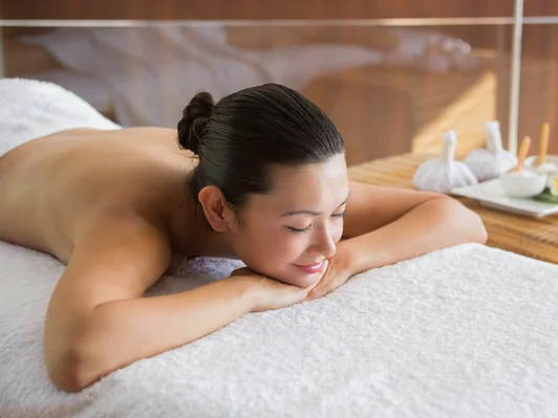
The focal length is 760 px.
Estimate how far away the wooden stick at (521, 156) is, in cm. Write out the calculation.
Edges: (528, 136), (516, 171)
True span ≈ 9.7 cm
Span in the image = √((528 − 516)² + (171 − 136)²) = 37 px
Distance = focal length × true span ÷ span in the image = 760 × 9.7 ÷ 37 = 199.2 cm
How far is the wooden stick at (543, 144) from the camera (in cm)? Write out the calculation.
Edges: (546, 122), (540, 165)
True span ≈ 11.8 cm
Span in the image = √((546 − 540)² + (165 − 122)²) = 43 px
Distance = focal length × true span ÷ span in the image = 760 × 11.8 ÷ 43 = 208.6 cm
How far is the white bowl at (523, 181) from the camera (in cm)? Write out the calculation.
Edges: (500, 183), (546, 183)
True span ≈ 11.4 cm
Span in the image = 546 − 500 = 46 px
Distance = focal length × true span ÷ span in the image = 760 × 11.4 ÷ 46 = 188.3 cm
